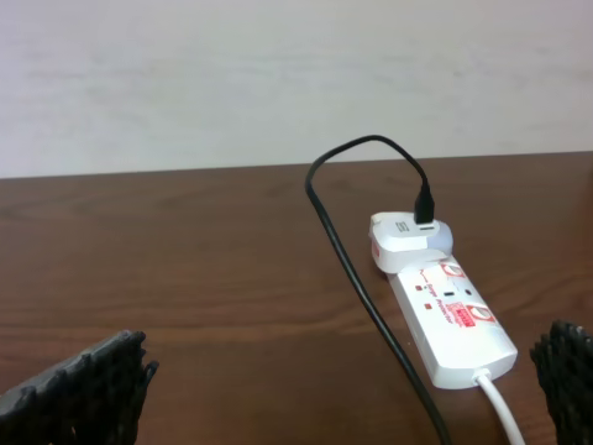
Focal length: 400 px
### Which half of a mirrored copy of this photo contains the socket at (452, 314), left or right?
left

### Splitting the image down the middle and listing items per half, on which half's list, left or right, does the socket at (452, 314) not appear?
left

### Suppose the white adapter at (407, 237) gets nudged to the left in the picture; would it end up more centred?
yes

### Suppose the planner flips the frame vertically. Which side, right or left, holds the white adapter at (407, 237)?
right

